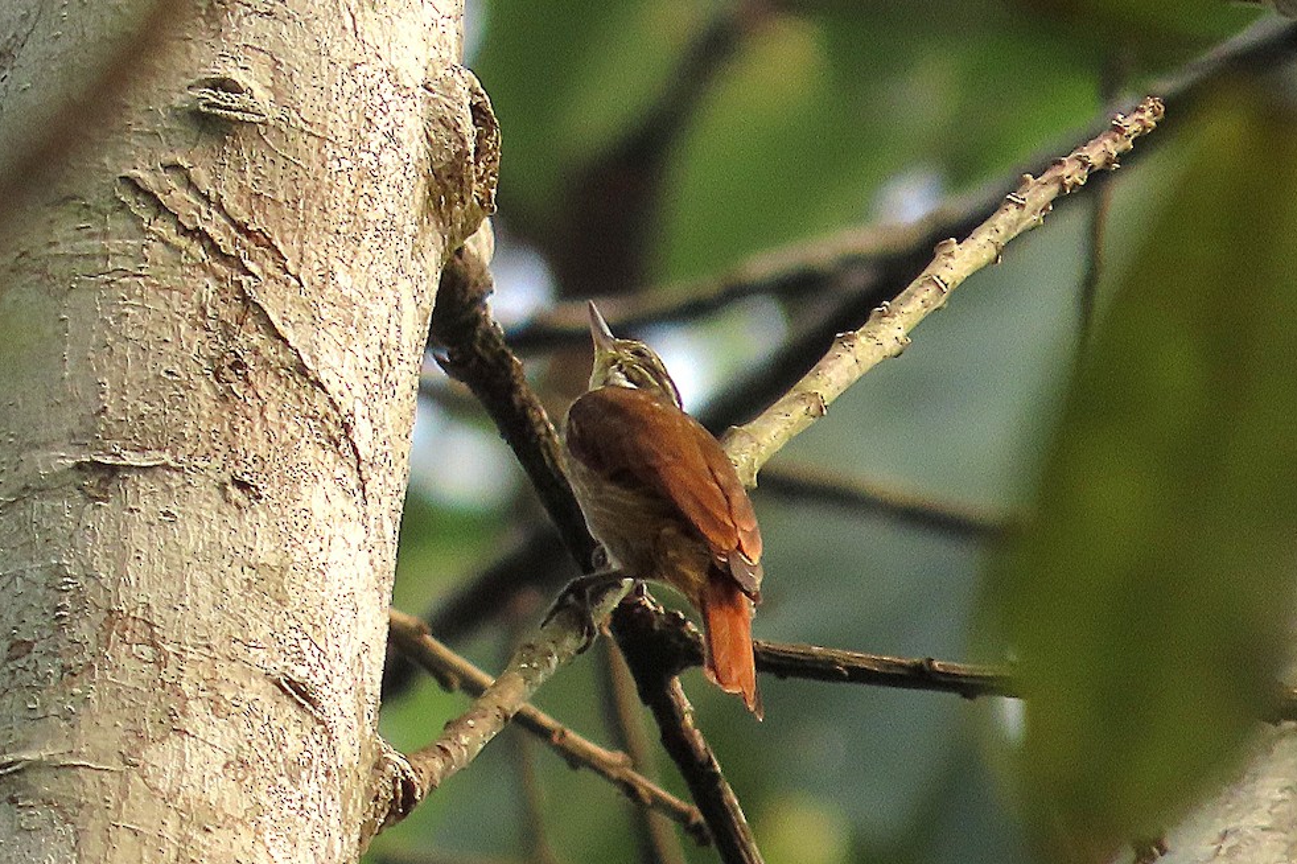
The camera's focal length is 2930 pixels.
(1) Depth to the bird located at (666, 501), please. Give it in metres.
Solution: About 0.850 metres
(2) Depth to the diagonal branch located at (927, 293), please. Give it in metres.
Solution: About 0.659 metres
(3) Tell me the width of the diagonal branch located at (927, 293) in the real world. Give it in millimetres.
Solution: About 8 millimetres
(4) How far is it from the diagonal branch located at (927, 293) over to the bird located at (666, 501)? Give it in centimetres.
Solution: About 20.4 centimetres
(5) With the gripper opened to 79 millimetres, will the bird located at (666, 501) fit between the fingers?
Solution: Yes
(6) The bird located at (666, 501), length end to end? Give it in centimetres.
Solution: About 13.1 centimetres
